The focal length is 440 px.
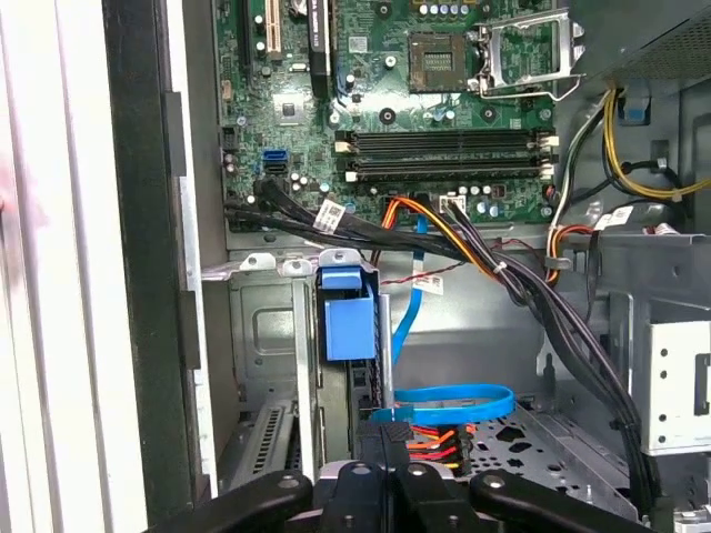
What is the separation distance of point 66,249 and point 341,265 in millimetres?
260

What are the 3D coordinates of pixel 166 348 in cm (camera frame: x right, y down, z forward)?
(-7.2, 3.0, 16.9)

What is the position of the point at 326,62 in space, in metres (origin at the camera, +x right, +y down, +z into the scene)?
(-0.015, -0.118, 0.249)

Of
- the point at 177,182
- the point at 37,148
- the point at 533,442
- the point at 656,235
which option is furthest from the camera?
the point at 37,148

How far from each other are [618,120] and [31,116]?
44.8 centimetres

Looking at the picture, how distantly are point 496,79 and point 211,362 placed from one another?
0.904 feet

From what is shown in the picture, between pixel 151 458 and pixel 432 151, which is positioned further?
pixel 432 151

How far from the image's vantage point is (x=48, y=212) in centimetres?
33.1

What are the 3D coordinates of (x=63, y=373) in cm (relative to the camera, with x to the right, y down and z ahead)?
(-22.6, 8.0, 34.1)

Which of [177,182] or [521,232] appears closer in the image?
[177,182]

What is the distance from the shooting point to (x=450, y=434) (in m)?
0.208

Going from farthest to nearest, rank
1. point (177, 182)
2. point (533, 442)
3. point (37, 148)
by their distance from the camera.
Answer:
point (37, 148), point (533, 442), point (177, 182)

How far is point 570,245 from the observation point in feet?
1.001

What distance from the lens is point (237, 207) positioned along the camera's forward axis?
0.291m

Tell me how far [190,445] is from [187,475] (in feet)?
0.038

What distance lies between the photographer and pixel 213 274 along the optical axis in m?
0.188

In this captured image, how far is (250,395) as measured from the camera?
13.52 inches

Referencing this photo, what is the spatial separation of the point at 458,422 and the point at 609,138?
0.234m

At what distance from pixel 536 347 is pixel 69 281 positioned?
37.2 cm

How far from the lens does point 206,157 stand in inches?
10.96

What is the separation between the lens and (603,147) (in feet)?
1.029

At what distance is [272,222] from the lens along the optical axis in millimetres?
271

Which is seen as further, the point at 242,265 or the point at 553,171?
the point at 553,171
